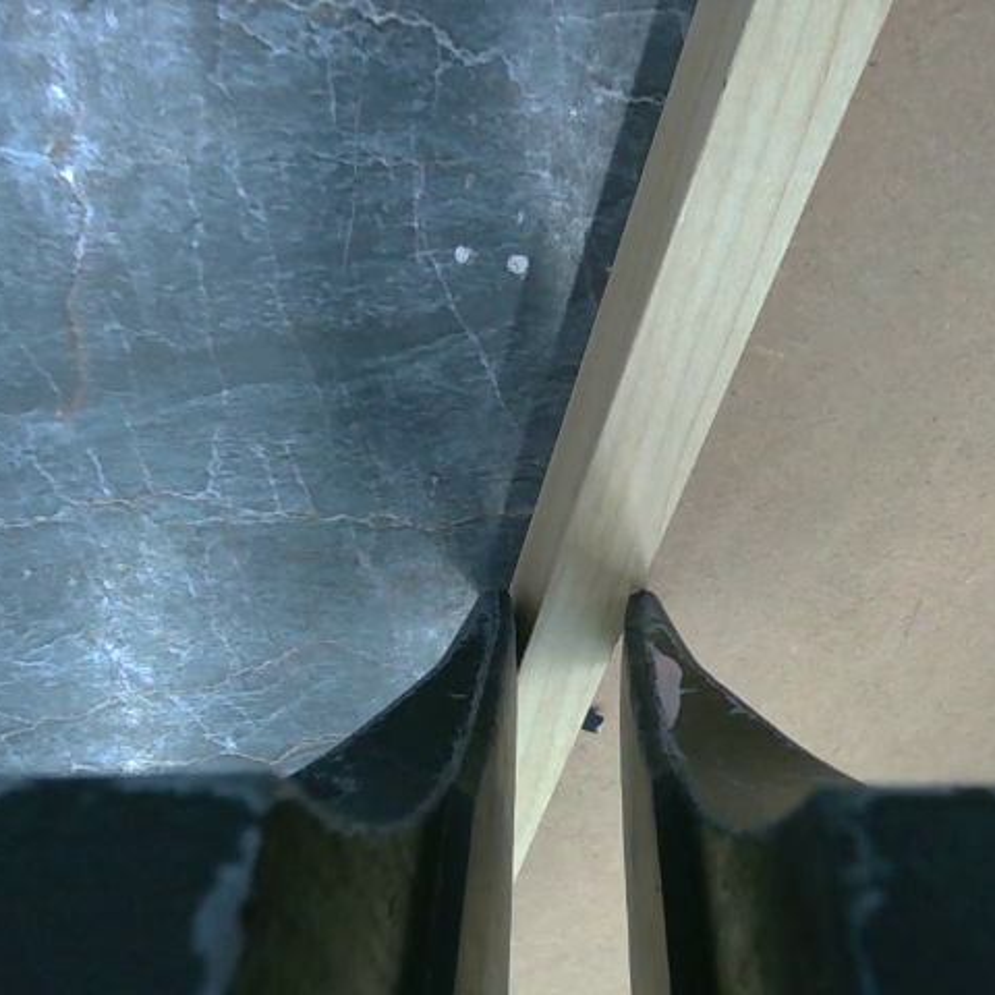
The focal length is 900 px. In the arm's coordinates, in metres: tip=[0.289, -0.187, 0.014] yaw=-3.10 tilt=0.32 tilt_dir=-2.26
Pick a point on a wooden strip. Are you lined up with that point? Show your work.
Wooden strip: at (772, 61)
Spot straight below the gripper: (571, 612)
Gap right in the image ≈ 0.023 m
Gap up in the image ≈ 0.084 m
Image right, in the arm's axes = (cos(yaw), sin(yaw)) = (cos(-3.10), sin(-3.10)) = (-0.999, -0.042)
Image up, in the arm's axes = (-sin(yaw), cos(yaw)) = (0.042, -0.999)
Move = gap right * image right + gap up * image up = 0.023 * (-0.999, -0.042) + 0.084 * (0.042, -0.999) = (-0.019, -0.085) m
Target = tip + move = (0.289, -0.187) + (-0.019, -0.085) = (0.270, -0.272) m
Distance to move = sqrt((-0.019)^2 + (-0.085)^2) = 0.087 m
Lined up (within 0.02 m)? 0.087 >= 0.02, so no
